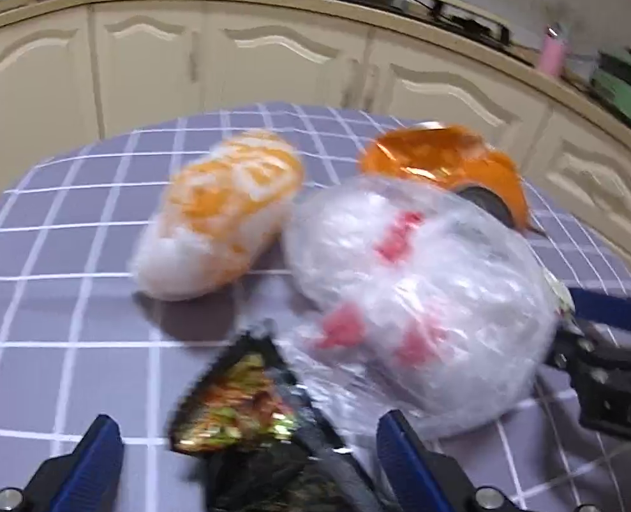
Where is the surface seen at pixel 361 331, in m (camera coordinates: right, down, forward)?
(0.015, 0.025, 0.128)

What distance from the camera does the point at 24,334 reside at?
12.6 cm

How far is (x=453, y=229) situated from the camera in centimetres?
14.9

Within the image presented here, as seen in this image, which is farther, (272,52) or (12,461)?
(272,52)

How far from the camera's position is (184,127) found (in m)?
0.282

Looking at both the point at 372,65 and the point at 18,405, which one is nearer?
the point at 18,405

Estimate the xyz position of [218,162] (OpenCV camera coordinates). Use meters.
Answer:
(-0.035, -0.036, 0.142)

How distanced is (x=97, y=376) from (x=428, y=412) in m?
0.116

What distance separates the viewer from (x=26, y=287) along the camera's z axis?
143 mm

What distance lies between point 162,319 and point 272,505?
89mm

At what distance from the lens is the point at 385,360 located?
0.121 metres

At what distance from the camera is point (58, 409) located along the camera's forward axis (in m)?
0.108

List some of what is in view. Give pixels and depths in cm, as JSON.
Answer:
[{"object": "crinkled black foil wrapper", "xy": [282, 463], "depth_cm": 9.1}]

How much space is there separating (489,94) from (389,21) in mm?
254

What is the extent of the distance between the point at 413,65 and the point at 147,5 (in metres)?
0.702

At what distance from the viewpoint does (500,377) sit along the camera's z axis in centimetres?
10.8

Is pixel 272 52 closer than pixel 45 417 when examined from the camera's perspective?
No

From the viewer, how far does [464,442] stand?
0.438 feet
